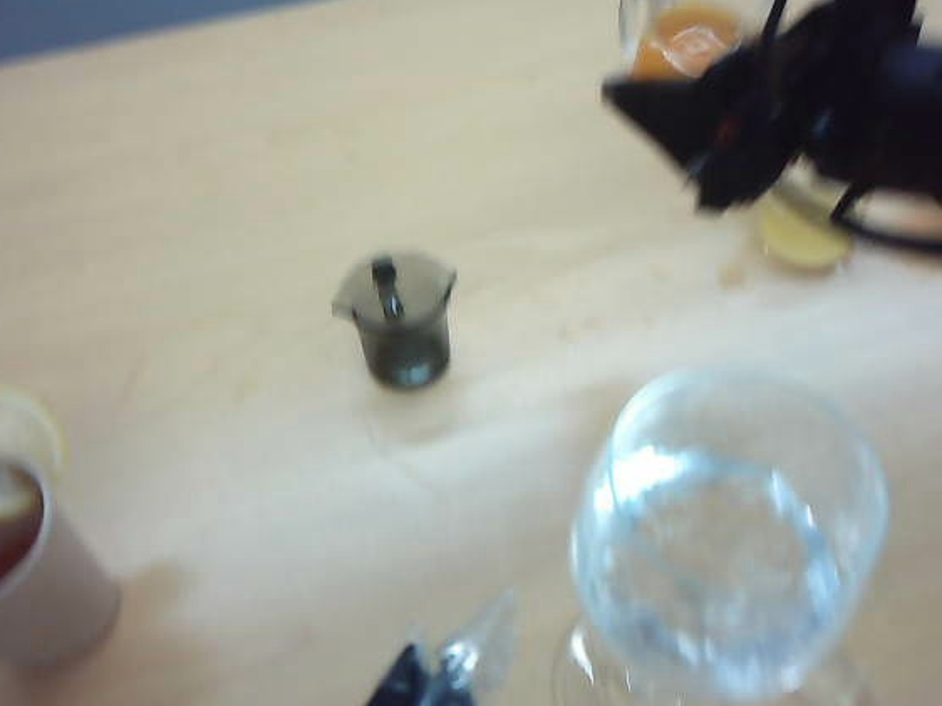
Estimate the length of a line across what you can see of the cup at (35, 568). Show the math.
Actual size ≈ 11.4 cm
Edges: (35, 403), (35, 666)
Size in pixels = 666 − 403 = 263 px
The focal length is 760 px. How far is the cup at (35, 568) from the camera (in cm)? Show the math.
Distance from the camera = focal length × actual size / size in pixels = 760 × 11.4 / 263 = 32.9 cm
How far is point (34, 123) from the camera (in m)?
0.606
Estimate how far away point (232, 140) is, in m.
0.589
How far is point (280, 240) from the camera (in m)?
0.522
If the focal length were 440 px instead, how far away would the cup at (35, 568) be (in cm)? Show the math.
Distance from the camera = focal length × actual size / size in pixels = 440 × 11.4 / 263 = 19.1 cm
